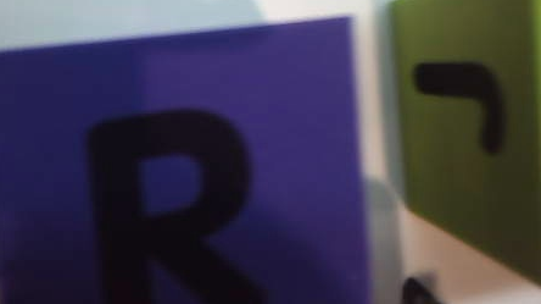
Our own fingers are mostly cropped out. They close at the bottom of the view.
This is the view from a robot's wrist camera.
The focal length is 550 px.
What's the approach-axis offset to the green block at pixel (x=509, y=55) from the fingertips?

1.6 cm

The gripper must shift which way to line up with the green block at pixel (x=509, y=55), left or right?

Right

